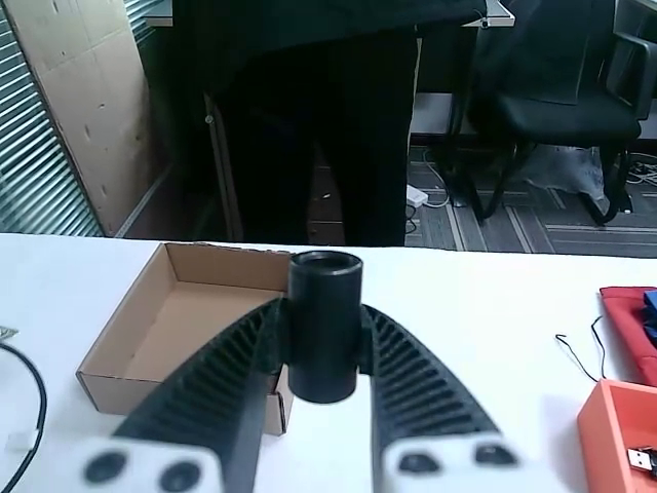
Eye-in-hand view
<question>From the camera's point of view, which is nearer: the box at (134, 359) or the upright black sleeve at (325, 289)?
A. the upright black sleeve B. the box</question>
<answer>A.</answer>
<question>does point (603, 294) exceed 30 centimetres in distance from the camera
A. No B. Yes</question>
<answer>B.</answer>
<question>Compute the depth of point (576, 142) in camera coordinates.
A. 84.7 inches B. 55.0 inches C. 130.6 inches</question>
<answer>B.</answer>
